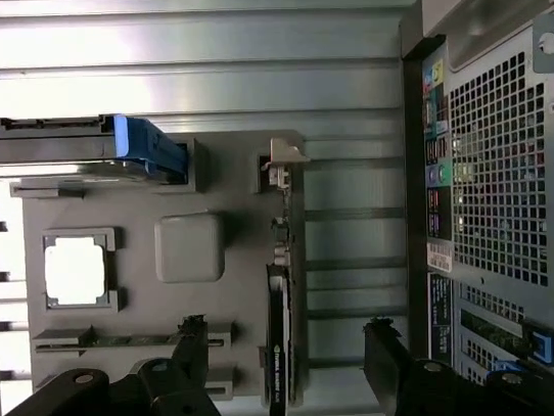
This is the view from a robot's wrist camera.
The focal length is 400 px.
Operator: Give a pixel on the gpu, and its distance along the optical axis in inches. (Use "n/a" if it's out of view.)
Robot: (280, 335), 9 inches
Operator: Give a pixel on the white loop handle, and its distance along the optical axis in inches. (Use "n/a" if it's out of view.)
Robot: n/a
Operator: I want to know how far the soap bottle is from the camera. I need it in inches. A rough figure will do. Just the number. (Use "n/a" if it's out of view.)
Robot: n/a
